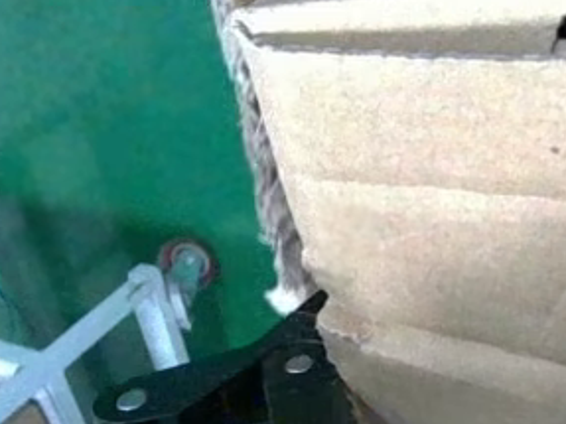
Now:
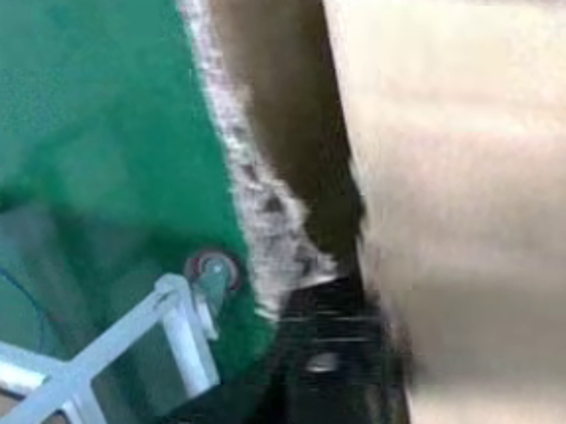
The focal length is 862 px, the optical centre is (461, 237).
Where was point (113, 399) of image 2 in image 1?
[86, 387]
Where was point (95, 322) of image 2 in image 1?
[67, 313]
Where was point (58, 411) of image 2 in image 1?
[31, 400]
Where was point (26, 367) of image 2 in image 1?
out of view
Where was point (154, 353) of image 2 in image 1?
[127, 343]
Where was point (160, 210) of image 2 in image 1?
[132, 201]
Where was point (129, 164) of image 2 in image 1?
[100, 156]
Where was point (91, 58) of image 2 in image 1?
[62, 49]
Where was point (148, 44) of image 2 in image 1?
[120, 35]
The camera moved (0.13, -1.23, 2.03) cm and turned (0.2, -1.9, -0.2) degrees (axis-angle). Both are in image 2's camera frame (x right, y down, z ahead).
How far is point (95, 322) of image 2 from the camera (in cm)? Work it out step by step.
Match in image 1: (67, 313)
Lens distortion: small
Without the rotation = (67, 313) rotated by (-0.2, 1.9, 0.2) degrees = (101, 314)
Parallax in y = 314 − 322 = -8 px, too small to triangulate
Estimated depth ≈ 207.2 cm
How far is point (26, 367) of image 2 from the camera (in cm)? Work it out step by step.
Match in image 1: out of view, so can't triangulate
Estimated depth ≈ 128.9 cm
